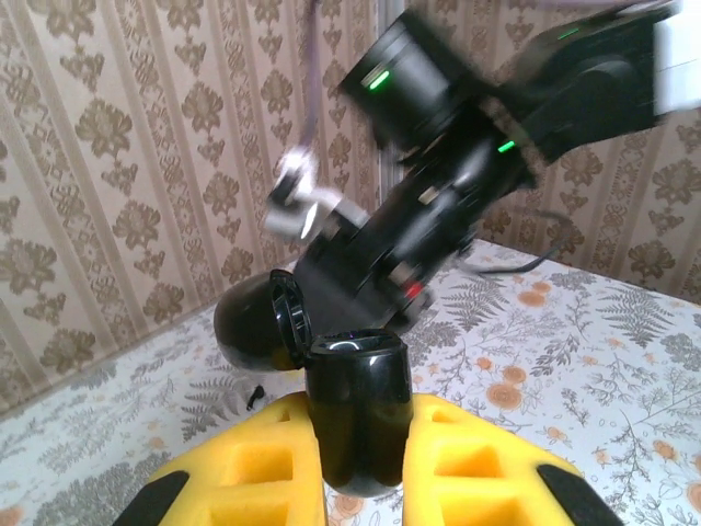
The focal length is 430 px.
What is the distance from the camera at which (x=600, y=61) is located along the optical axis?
21.3cm

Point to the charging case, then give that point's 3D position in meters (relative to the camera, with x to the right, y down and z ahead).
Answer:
(352, 378), at (0.000, 0.020, 0.073)

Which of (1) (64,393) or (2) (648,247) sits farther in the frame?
(2) (648,247)

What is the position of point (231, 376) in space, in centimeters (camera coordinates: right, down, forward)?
(-16.1, 14.8, 55.9)

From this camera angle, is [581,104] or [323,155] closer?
[581,104]

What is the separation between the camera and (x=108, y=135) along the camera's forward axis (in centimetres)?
54.6

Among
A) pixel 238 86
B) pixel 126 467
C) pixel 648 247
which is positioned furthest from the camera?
pixel 648 247

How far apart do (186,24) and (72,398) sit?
20.27 inches

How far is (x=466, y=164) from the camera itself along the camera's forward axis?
0.257m

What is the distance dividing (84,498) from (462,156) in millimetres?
479

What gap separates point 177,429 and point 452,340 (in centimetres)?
36.9

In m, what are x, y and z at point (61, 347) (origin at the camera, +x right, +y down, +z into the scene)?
(-0.400, 0.115, 0.578)

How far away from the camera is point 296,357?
0.078 m

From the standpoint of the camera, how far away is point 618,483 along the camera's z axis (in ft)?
1.342

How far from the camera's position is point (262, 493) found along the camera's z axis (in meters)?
0.057

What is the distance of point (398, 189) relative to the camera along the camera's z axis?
0.272m

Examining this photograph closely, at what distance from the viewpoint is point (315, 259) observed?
249 millimetres

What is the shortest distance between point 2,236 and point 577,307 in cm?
77.4
